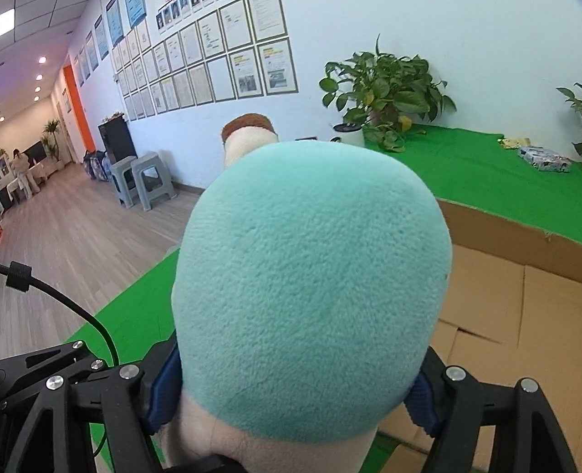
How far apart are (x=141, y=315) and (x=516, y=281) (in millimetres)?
564

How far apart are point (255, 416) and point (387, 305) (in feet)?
0.149

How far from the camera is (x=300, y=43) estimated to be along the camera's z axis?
1.040 m

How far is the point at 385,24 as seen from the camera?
0.788 metres

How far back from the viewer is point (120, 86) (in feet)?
7.060

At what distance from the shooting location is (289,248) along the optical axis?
0.064 meters

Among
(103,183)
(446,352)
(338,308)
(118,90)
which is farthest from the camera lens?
(103,183)

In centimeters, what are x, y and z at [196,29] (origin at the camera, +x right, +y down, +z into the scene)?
(-57.7, -125.0, 128.9)

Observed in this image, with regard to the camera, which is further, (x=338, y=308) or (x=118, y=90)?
(x=118, y=90)

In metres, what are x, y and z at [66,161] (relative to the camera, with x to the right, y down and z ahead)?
(-5.222, -1.755, 4.809)

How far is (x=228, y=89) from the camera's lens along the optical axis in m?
1.454

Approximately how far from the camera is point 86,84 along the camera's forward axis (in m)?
2.700

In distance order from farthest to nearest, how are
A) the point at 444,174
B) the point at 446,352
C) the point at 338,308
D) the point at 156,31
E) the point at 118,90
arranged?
the point at 118,90, the point at 156,31, the point at 444,174, the point at 446,352, the point at 338,308

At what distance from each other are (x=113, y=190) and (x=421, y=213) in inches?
144.56

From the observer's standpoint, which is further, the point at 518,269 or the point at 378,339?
the point at 518,269

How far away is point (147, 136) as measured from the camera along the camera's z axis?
7.621ft

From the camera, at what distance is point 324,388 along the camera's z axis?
62 millimetres

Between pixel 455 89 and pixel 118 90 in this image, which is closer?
pixel 455 89

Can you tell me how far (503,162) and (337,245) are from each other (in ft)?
2.727

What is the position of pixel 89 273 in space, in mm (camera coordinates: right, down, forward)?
(-1486, 270, 1675)

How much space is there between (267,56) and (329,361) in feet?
4.758

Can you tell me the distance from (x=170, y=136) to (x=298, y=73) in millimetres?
1404

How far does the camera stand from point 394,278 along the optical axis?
6.4 centimetres
